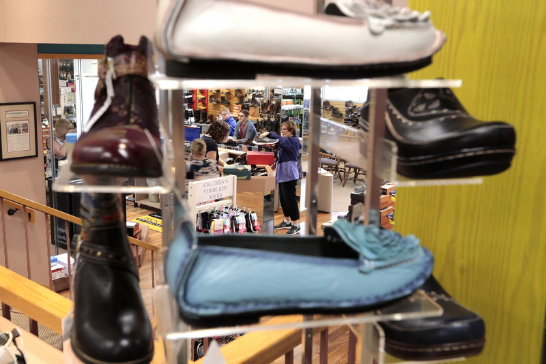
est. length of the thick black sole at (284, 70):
0.247 metres
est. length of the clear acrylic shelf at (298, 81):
0.297 metres
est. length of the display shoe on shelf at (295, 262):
0.255 metres
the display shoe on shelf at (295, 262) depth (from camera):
0.777 metres
